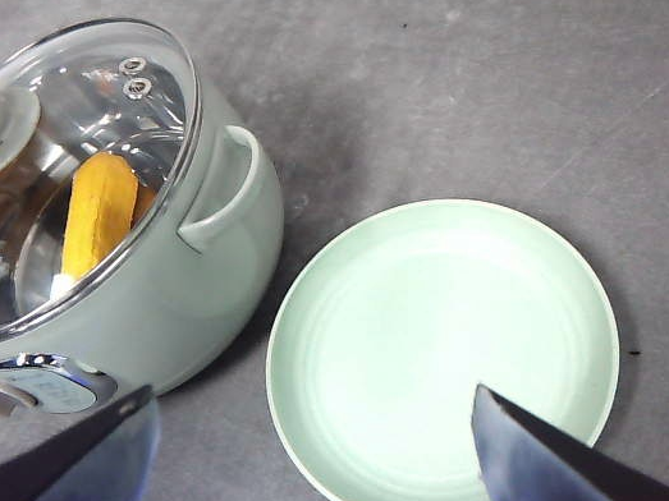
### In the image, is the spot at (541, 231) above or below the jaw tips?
above

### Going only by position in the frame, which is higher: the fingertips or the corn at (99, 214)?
the corn at (99, 214)

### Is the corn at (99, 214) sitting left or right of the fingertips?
left

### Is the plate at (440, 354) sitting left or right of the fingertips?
right

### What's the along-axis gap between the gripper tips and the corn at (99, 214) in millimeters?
266 millimetres

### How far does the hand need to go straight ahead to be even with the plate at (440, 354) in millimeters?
198 millimetres

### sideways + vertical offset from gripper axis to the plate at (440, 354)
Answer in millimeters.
77 millimetres right, then 93 millimetres down

